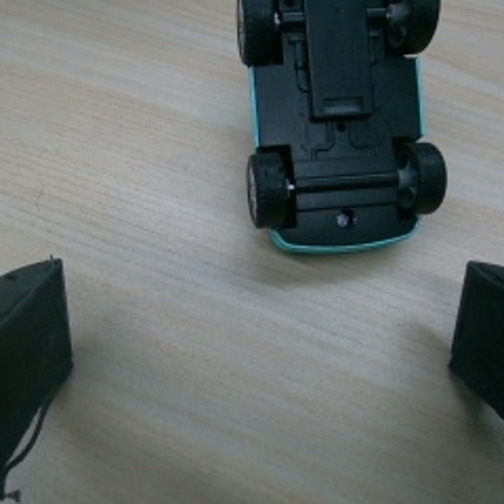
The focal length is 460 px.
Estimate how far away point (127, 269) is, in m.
0.111
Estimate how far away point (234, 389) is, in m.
0.098
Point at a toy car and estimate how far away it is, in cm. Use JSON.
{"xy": [345, 177], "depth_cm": 10.1}
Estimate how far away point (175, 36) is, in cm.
15.3
